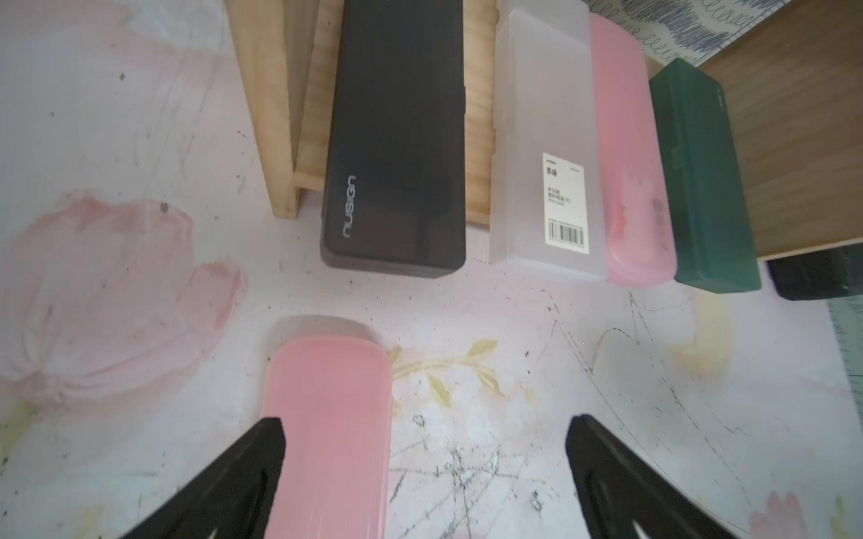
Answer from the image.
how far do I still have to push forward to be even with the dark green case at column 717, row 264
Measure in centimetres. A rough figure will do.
About 14 centimetres.
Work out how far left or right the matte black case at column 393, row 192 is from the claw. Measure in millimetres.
Left: 15 millimetres.
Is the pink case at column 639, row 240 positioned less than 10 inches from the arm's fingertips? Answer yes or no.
Yes.
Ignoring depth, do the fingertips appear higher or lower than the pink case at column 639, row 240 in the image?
Lower.
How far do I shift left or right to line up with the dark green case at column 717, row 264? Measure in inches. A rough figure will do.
Right: 9 inches.
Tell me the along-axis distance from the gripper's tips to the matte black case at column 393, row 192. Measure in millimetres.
About 79 millimetres.
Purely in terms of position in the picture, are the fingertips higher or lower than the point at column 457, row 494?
Higher.
